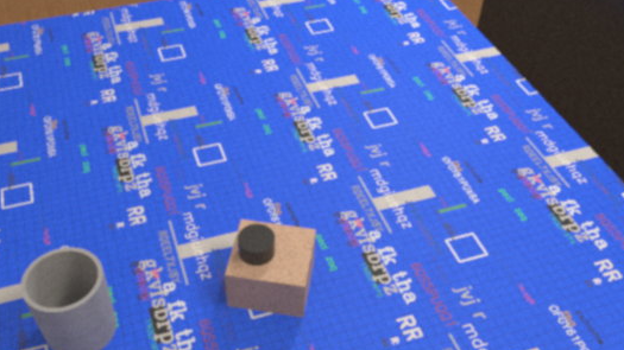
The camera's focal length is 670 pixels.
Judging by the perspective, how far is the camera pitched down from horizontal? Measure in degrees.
44
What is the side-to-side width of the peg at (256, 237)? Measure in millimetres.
30
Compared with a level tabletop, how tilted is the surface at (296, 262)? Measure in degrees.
0
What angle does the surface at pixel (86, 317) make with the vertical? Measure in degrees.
1
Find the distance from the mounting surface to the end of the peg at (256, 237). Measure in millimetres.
17
